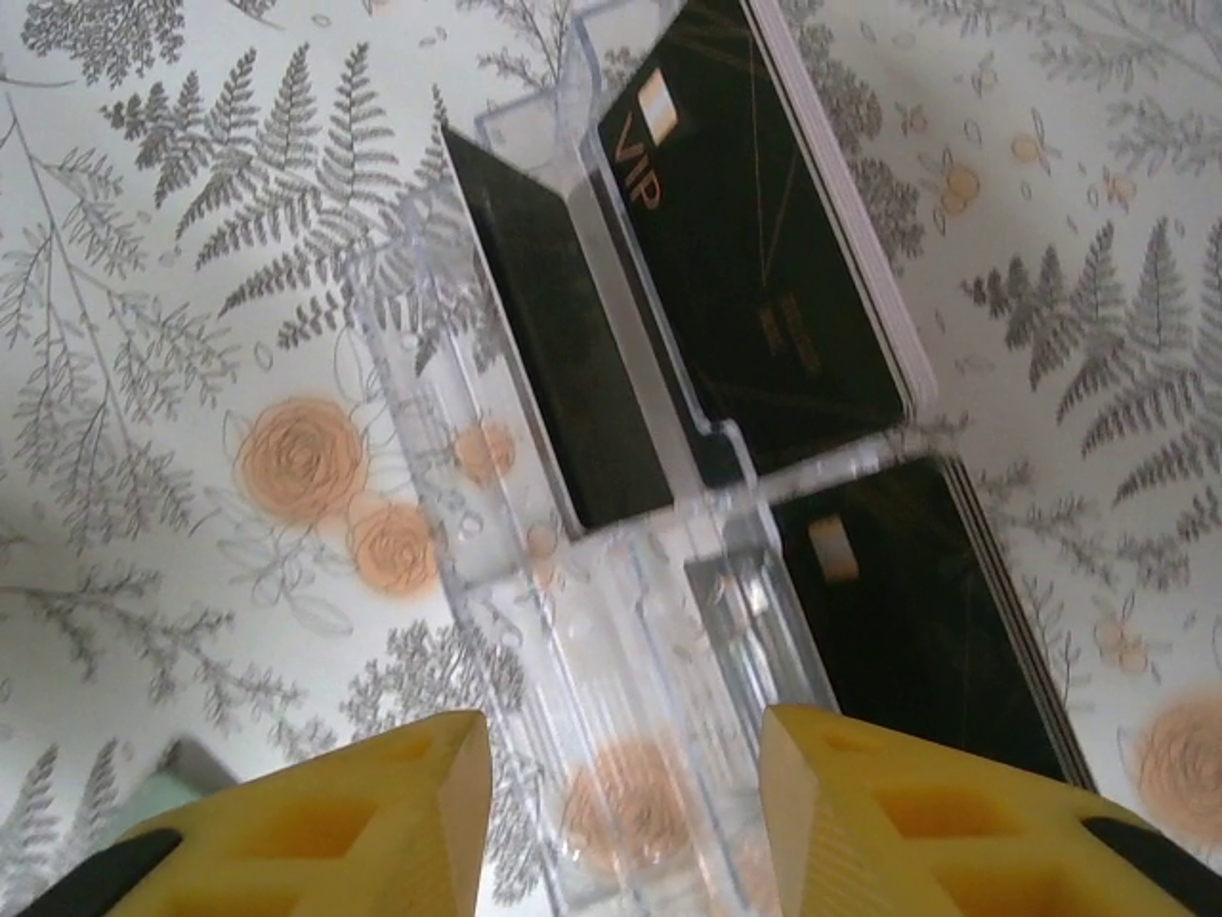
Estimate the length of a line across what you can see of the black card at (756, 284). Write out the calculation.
Actual span ≈ 8.4 cm
Endpoints: (656, 47), (826, 450)
Apparent span = √((826 - 656)² + (450 - 47)²) = 437 px
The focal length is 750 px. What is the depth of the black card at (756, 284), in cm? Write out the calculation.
Depth = focal length · actual span / apparent span = 750 · 8.4 / 437 = 14.4 cm
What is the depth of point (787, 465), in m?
0.14
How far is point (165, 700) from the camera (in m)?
0.23
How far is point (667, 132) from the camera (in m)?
0.15
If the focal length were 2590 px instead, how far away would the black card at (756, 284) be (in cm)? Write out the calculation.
Depth = focal length · actual span / apparent span = 2590 · 8.4 / 437 = 49.8 cm
